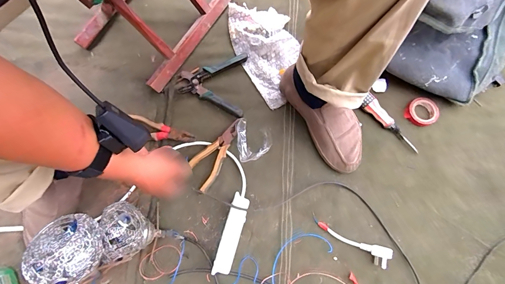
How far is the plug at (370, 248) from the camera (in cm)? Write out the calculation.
Edge pixels: (313, 217), (391, 258)
True size across the view ≈ 17.2 cm
Size in the image = √((391 - 313)² + (258 - 217)²) = 88 px
Focal length ≈ 280 px
Depth = focal length × true size / size in the image = 280 × 17.2 / 88 = 54.7 cm
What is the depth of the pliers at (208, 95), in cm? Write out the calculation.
Edge pixels: (177, 90), (247, 55)
True size across the view ≈ 17.8 cm
Size in the image = √((247 - 177)² + (90 - 55)²) = 78 px
Depth = focal length × true size / size in the image = 280 × 17.8 / 78 = 63.9 cm
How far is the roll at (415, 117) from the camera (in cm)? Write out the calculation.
Edge pixels: (403, 113), (439, 113)
True size across the view ≈ 7.8 cm
Size in the image = 439 - 403 = 36 px
Depth = focal length × true size / size in the image = 280 × 7.8 / 36 = 60.7 cm
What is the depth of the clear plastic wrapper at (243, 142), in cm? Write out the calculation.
Edge pixels: (243, 117), (243, 162)
True size across the view ≈ 9.6 cm
Size in the image = 162 - 117 = 45 px
Depth = focal length × true size / size in the image = 280 × 9.6 / 45 = 59.7 cm
